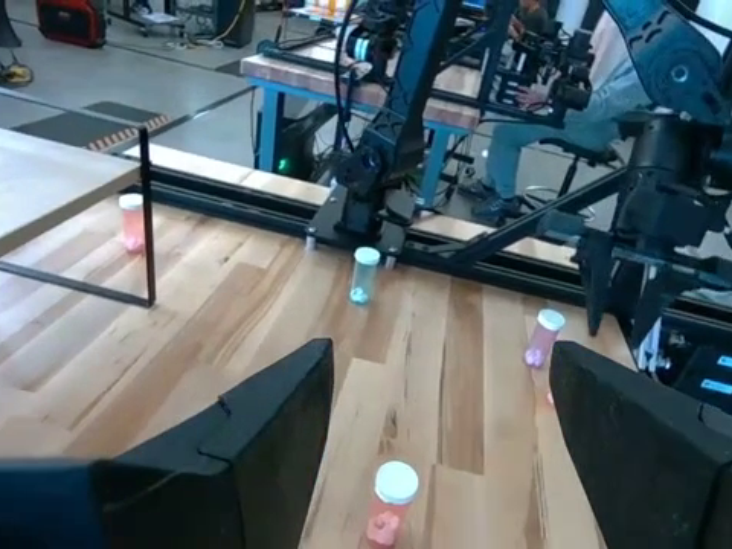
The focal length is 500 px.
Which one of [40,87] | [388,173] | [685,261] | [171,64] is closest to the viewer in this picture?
[685,261]

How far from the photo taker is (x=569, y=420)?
94 mm

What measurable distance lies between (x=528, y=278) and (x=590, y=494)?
22.87 inches

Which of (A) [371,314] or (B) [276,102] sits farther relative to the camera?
(B) [276,102]

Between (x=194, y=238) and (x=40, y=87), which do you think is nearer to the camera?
(x=194, y=238)

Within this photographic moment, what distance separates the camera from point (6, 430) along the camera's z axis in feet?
1.201

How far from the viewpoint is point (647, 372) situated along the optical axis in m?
0.536

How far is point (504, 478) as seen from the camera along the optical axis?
0.388m

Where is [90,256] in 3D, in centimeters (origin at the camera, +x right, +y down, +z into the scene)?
(-29.5, -1.9, 55.6)

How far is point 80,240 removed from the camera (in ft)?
1.905

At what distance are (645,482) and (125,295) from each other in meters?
0.521

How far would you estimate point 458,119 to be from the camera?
148.3 cm

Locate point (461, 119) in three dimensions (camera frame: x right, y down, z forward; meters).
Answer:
(0.291, -0.468, 1.480)

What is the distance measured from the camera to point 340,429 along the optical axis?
408 millimetres

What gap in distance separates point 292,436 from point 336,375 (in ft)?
1.277

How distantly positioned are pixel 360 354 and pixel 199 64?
471.2 centimetres

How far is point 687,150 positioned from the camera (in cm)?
39.5
